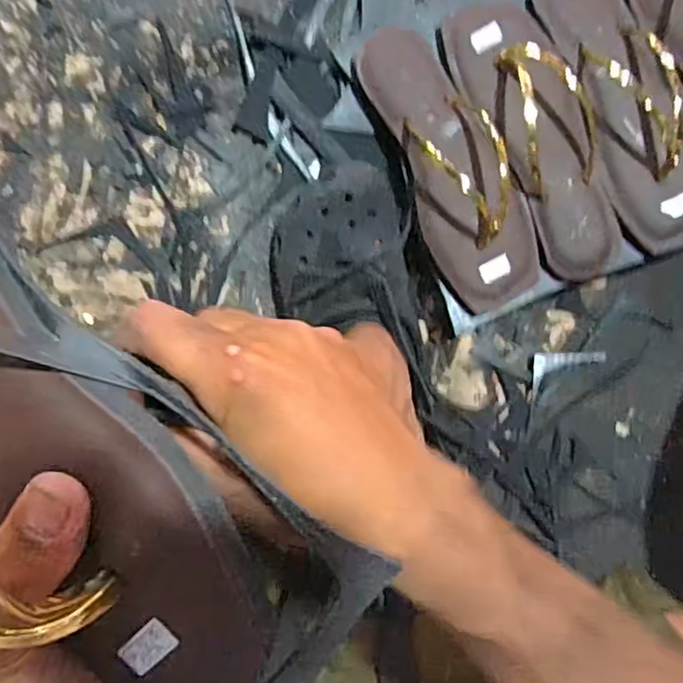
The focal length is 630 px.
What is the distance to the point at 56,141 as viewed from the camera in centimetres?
51.3

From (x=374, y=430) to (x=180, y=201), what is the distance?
351mm

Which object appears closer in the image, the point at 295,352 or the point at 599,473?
the point at 295,352

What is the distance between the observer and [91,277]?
527mm

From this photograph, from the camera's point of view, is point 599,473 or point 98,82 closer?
point 98,82

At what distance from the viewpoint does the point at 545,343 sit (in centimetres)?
56.4

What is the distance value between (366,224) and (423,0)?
7.97 inches

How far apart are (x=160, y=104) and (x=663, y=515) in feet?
1.838

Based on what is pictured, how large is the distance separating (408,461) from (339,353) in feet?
0.172

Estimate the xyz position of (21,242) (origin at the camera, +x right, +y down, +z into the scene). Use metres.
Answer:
(-0.251, -0.078, 0.513)

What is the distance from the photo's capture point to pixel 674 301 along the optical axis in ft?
1.802

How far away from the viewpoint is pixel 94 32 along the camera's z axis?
1.646ft

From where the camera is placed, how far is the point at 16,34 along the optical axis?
500 millimetres

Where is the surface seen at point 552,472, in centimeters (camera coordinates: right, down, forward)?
(19.4, 12.0, 57.2)

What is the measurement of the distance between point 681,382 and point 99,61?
565 mm

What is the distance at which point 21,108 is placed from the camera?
0.504 meters

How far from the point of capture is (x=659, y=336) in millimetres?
558

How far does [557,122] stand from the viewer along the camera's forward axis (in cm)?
49.3

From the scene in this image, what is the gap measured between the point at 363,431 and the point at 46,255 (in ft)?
1.263

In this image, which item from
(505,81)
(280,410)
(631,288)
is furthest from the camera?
(631,288)

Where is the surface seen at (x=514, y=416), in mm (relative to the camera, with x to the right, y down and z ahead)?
(156, 68, 562)

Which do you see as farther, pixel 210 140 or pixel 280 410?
pixel 210 140

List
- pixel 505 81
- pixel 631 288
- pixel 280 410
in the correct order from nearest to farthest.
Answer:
pixel 280 410
pixel 505 81
pixel 631 288
